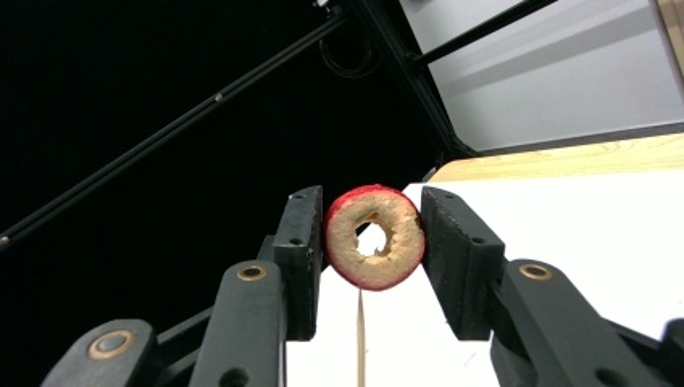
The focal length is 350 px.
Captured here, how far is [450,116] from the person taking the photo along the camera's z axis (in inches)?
72.95

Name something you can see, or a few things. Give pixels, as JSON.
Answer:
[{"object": "red-skinned cored fruit ring", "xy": [375, 237]}]

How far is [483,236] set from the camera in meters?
0.074

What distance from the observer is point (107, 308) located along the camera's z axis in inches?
43.78

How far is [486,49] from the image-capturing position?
1.525 meters

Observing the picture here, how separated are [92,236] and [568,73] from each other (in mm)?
1787

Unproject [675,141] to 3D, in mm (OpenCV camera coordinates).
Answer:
(357, -56, 373)

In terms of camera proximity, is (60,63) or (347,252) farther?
(60,63)

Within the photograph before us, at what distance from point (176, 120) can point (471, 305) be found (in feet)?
4.212

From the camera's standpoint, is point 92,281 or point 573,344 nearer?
point 573,344

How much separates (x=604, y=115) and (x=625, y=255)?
139.4cm

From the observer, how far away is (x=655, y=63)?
45.68 inches

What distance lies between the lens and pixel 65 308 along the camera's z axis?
1.063 m

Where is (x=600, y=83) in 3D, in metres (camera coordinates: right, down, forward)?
(0.970, -0.412, 1.300)

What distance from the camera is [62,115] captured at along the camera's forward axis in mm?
1055

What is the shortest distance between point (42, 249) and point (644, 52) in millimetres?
2003

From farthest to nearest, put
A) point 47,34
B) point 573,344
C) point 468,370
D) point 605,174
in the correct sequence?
point 47,34
point 605,174
point 468,370
point 573,344

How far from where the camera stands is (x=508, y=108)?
160.9 centimetres
